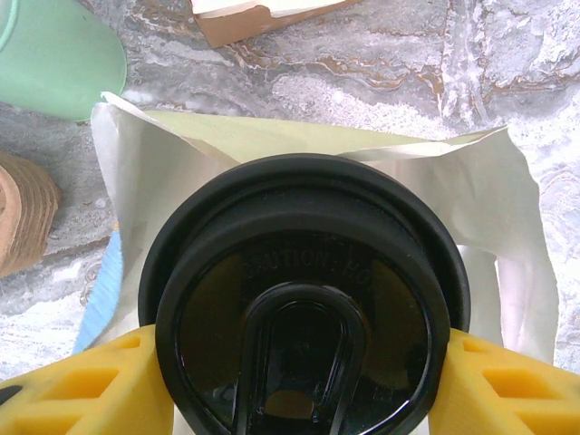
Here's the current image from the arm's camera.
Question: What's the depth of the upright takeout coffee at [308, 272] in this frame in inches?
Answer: 3.1

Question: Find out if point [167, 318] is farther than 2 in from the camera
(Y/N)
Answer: Y

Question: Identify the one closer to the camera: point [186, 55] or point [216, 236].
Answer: point [216, 236]

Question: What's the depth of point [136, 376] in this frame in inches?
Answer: 2.8

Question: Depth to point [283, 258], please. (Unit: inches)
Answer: 3.0

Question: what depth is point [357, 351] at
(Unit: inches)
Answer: 3.1

